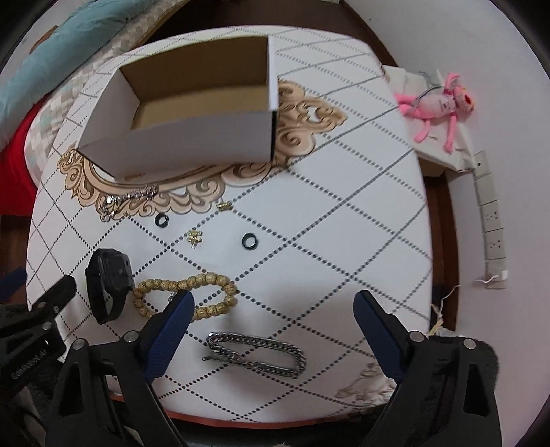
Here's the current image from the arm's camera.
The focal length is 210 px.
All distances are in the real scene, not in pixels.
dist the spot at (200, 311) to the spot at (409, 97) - 80.4 centimeters.
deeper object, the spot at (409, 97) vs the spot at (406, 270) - The spot at (409, 97).
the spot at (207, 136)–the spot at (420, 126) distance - 71.4 centimeters.
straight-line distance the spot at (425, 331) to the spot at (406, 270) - 8.0 centimeters.
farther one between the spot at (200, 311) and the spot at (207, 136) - The spot at (200, 311).
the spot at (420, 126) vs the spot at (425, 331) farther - The spot at (420, 126).
